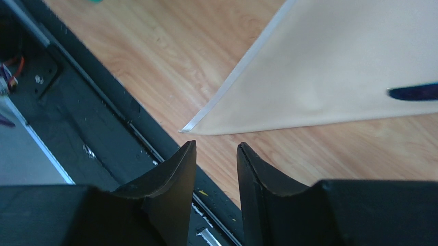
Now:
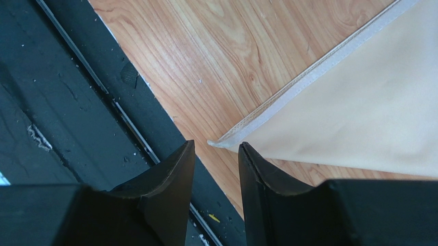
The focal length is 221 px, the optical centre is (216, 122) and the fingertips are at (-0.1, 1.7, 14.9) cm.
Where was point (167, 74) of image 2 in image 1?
[152, 97]
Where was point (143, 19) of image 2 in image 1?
[135, 69]
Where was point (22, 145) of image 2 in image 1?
[80, 158]
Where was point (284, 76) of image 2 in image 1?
[219, 79]
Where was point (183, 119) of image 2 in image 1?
[166, 122]
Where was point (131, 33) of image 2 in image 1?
[130, 79]
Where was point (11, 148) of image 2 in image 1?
[75, 161]
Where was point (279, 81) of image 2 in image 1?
[217, 83]
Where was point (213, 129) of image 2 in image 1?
[183, 123]
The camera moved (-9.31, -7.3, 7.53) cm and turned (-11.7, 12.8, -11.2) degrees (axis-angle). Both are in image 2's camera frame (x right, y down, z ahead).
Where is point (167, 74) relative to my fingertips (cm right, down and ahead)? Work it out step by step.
In image 1: (152, 97)
Lens distortion: small
Corrected for the turn = (152, 97) rotated by (11.7, -12.8, 11.2) degrees = (101, 25)
Shift in x = 101 − 167 = -66 px
Pixels from centre = 101 − 216 = -115 px
Depth = (focal length × move right − pixels from centre × move ahead) ÷ shift = (221 × (-9.31) − (-115) × 7.53) ÷ (-66) = (-2057.51 − (-865.95)) ÷ (-66) = -1191.56 ÷ (-66) = 18.1 cm
Right of the camera = (x − centre x) × depth ÷ focal length = (167 − 216) × 18.1 ÷ 221 = -4.0 cm
Down from the camera = (y − centre y) × depth ÷ focal length = (74 − 122) × 18.1 ÷ 221 = -3.9 cm
Offset = (right, down, depth) − fingertips = (-4.0, -3.9, 18.1) − (-0.1, 1.7, 14.9) = (-3.9, -5.6, 3.2) cm
Between the fingers? no
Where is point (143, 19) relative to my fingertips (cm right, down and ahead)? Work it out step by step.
In image 1: (135, 69)
Lens distortion: small
Corrected for the turn = (135, 69) rotated by (11.7, -12.8, 11.2) degrees = (82, -16)
Shift in x = 82 − 143 = -61 px
Pixels from centre = 82 − 216 = -134 px
Depth = (focal length × move right − pixels from centre × move ahead) ÷ shift = (221 × (-9.31) − (-134) × 7.53) ÷ (-61) = (-2057.51 − (-1009.02)) ÷ (-61) = -1048.49 ÷ (-61) = 17.2 cm
Right of the camera = (x − centre x) × depth ÷ focal length = (143 − 216) × 17.2 ÷ 221 = -5.7 cm
Down from the camera = (y − centre y) × depth ÷ focal length = (19 − 122) × 17.2 ÷ 221 = -8.0 cm
Offset = (right, down, depth) − fingertips = (-5.7, -8.0, 17.2) − (-0.1, 1.7, 14.9) = (-5.6, -9.7, 2.3) cm
Between the fingers? no
